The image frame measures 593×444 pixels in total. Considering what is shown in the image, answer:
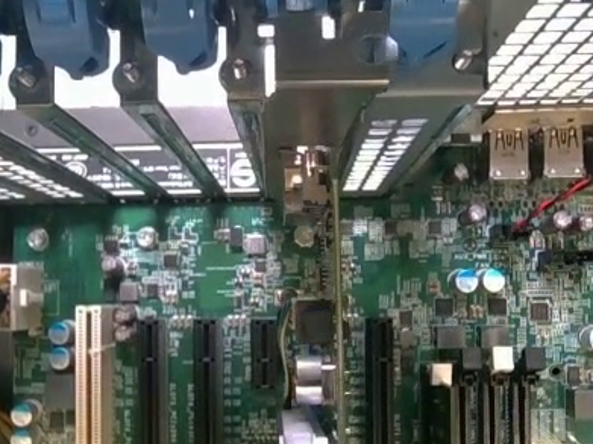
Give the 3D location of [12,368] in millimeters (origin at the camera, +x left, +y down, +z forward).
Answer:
(106, 55, 213)

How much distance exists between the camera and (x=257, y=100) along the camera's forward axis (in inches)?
4.51

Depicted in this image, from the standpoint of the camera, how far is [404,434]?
21.0 cm

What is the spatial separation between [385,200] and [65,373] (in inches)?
5.25

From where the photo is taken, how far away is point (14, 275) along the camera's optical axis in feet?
0.643

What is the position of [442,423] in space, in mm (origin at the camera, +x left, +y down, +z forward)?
(-49, 68, 199)

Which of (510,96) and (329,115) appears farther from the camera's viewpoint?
(510,96)

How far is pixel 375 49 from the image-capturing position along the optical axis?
11.0cm

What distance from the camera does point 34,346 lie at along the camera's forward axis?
8.43 inches

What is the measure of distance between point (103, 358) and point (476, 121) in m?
0.147

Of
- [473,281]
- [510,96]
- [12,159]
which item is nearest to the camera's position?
[12,159]

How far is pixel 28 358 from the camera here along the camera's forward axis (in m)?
0.214

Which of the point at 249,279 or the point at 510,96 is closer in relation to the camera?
the point at 510,96

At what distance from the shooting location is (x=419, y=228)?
0.723ft

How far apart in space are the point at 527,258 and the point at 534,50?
9.2 cm

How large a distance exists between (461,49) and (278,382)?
0.448 feet

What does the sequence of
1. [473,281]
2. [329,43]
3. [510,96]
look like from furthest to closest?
[473,281] > [510,96] > [329,43]

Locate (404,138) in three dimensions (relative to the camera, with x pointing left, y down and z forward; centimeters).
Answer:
(-2.5, -1.9, 14.3)

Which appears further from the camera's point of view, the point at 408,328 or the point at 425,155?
the point at 408,328

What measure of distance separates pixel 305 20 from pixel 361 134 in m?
0.033

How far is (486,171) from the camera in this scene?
21.1cm

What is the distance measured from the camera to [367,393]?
0.210 meters
